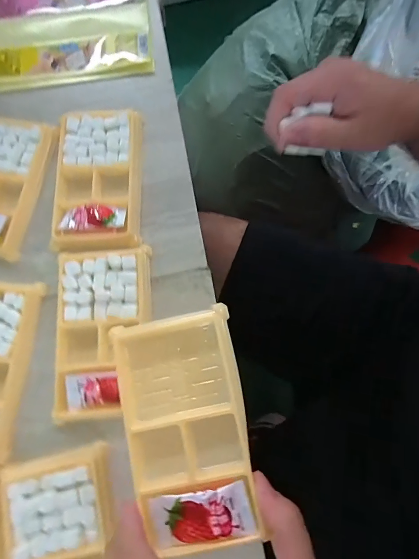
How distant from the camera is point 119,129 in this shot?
0.299 metres

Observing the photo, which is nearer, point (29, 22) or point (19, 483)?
point (19, 483)

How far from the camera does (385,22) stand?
1.756 feet

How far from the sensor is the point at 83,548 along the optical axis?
8.84 inches

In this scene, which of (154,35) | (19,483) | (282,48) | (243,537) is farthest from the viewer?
(282,48)

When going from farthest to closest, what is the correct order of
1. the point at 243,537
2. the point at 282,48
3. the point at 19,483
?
the point at 282,48 → the point at 19,483 → the point at 243,537

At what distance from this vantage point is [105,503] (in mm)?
229

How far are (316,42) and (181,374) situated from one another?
0.595 meters

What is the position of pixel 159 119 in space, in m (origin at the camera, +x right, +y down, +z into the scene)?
(-0.048, -0.155, 0.313)

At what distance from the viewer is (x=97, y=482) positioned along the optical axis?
0.233m

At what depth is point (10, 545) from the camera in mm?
226

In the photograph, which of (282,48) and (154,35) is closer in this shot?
(154,35)

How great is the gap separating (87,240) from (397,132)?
10.50 inches

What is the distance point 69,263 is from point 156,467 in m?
0.169

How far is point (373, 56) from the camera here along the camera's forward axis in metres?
0.519

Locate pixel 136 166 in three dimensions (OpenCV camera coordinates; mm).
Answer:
(-66, -103, 295)

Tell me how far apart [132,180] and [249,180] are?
417 millimetres

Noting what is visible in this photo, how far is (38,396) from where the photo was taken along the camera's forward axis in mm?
259

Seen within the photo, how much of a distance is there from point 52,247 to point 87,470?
179 mm

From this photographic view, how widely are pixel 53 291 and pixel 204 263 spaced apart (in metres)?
0.131

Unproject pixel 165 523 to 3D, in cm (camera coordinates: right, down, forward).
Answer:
(-2.5, 14.0, 18.7)

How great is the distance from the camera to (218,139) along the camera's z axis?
66.3 cm
